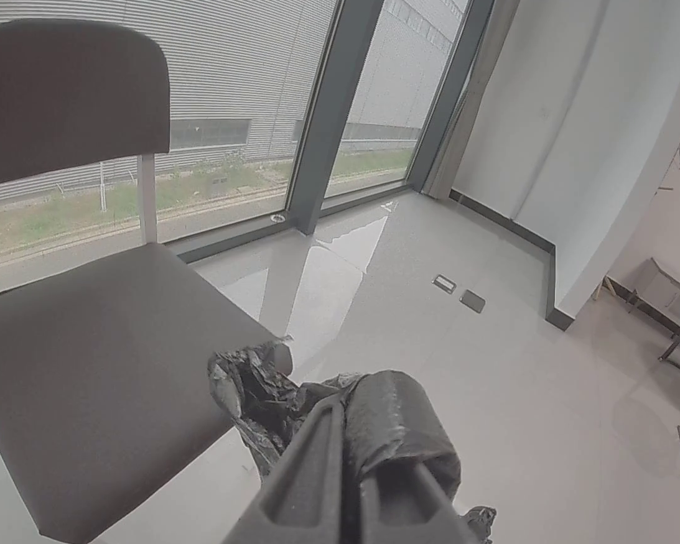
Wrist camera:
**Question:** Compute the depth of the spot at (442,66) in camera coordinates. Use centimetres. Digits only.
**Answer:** 206.6

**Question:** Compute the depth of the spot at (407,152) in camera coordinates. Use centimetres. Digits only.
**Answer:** 240.7

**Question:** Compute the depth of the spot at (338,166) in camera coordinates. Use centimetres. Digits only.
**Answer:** 173.2

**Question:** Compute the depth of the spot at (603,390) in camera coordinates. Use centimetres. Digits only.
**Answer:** 123.4

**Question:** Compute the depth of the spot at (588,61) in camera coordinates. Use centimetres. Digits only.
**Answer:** 177.1

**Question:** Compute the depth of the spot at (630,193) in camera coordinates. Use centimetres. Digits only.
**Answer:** 116.2

